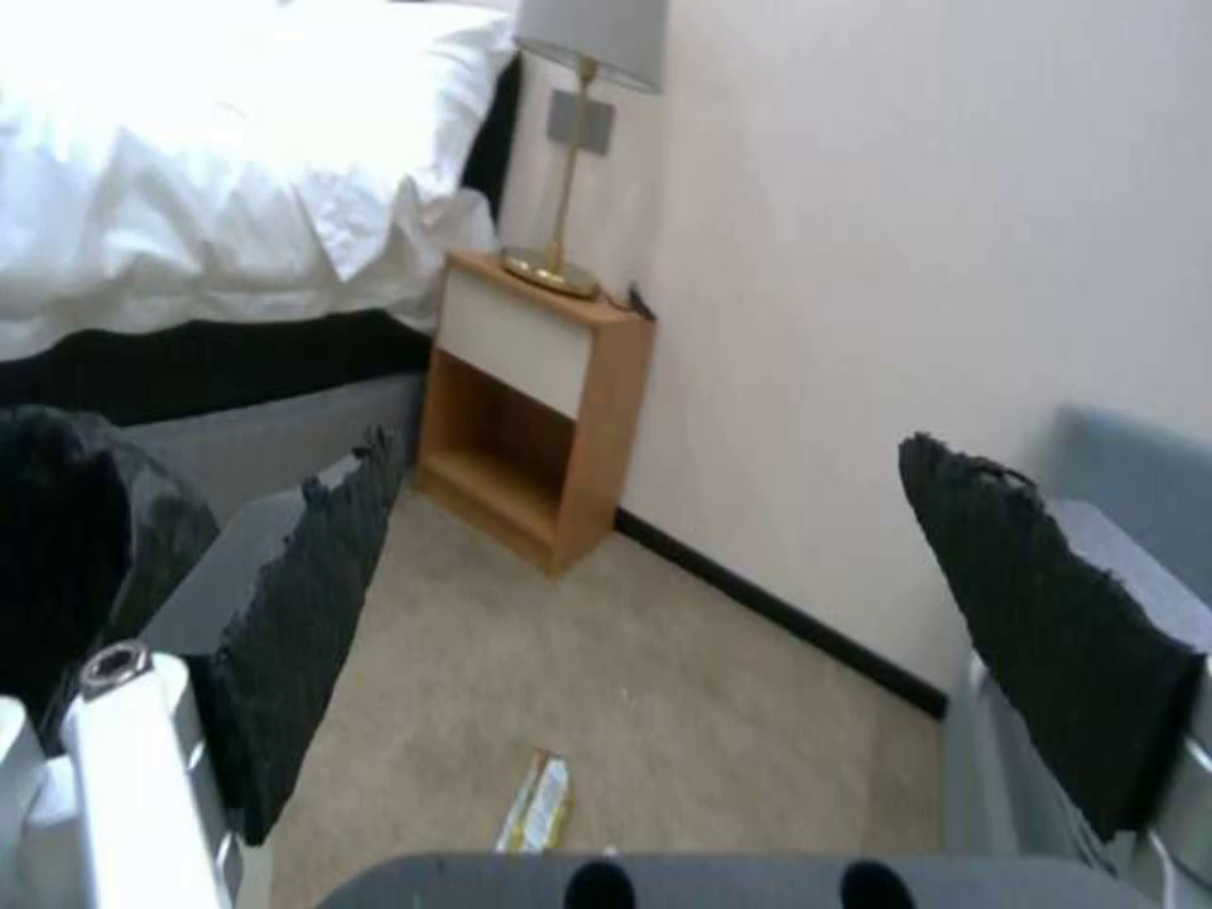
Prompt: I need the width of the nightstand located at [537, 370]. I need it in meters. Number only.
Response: 0.49

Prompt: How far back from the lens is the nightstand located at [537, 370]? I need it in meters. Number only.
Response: 1.27

